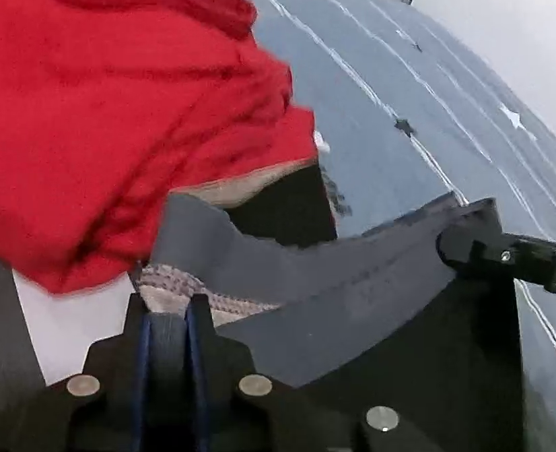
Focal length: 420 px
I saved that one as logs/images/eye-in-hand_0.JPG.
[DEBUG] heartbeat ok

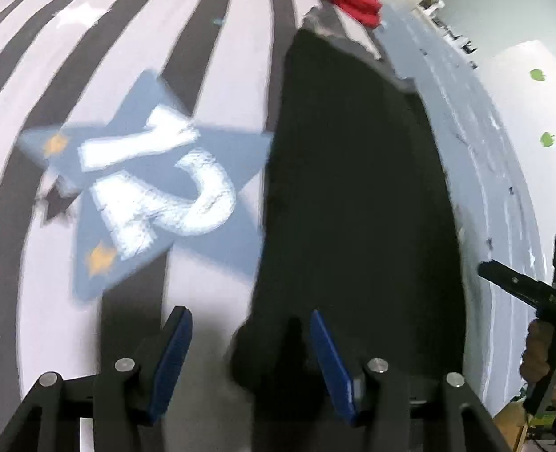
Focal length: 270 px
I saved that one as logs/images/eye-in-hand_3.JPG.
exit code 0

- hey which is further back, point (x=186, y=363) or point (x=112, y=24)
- point (x=112, y=24)
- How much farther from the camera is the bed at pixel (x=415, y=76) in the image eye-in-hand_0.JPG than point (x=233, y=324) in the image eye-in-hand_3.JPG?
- 421 millimeters
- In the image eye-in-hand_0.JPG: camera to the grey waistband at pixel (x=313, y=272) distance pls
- 200 millimeters
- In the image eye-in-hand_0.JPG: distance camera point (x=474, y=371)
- 241 millimeters
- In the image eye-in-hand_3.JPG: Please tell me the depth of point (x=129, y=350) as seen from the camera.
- 125 millimeters
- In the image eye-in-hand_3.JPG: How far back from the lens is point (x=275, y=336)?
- 164 millimeters
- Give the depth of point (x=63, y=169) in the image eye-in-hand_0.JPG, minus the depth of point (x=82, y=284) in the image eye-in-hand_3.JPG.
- 42 millimeters
